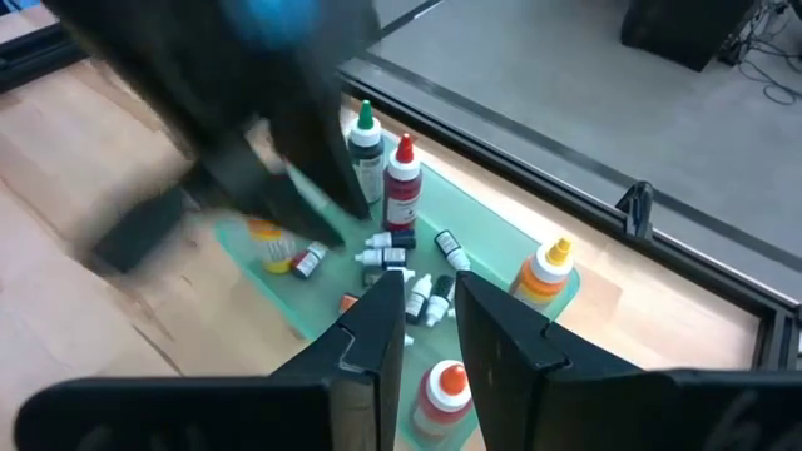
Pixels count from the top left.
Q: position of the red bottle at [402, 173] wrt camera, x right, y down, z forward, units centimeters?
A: 0.4, -4.3, 34.9
